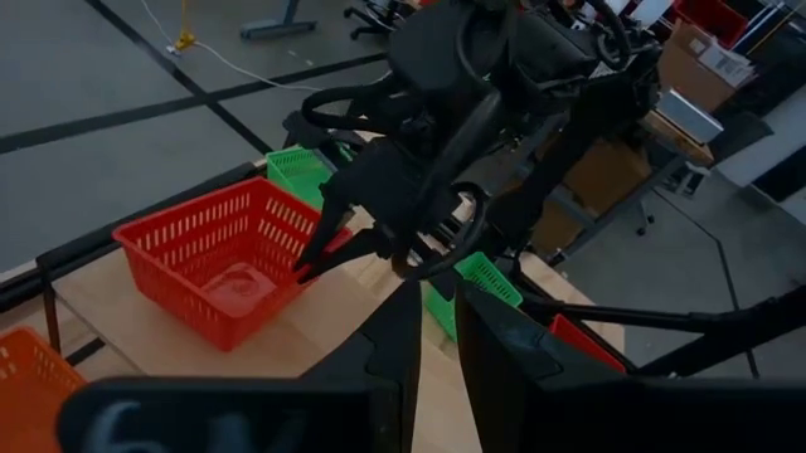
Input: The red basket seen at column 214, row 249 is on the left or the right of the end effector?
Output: Left.
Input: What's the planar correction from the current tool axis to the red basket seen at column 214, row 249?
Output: 0.184 meters left, 0.087 meters down.
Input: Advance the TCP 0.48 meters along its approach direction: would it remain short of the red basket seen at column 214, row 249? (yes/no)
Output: No.
